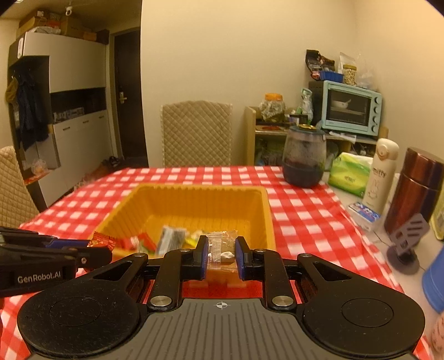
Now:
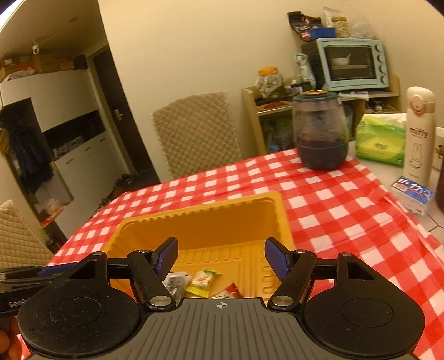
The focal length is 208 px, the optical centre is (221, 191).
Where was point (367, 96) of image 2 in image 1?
[354, 139]
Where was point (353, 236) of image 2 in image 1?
[312, 230]
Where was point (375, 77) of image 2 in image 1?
[366, 124]
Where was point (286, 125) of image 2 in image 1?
[276, 148]
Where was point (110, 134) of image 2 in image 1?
[109, 114]
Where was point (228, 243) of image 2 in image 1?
[220, 218]
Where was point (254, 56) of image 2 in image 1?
[265, 80]
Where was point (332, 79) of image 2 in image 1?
[327, 118]
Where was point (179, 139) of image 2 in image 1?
[180, 136]
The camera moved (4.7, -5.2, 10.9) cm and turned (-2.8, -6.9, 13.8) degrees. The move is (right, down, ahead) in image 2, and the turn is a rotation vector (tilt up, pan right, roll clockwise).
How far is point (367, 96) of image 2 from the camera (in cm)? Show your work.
Match in image 1: (354, 139)
Lens distortion: too large to triangulate
Depth by eye ≈ 77.7 cm
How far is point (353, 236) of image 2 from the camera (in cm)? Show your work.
Match in image 1: (312, 230)
Lens distortion: too large to triangulate
Depth by eye ≈ 24.4 cm
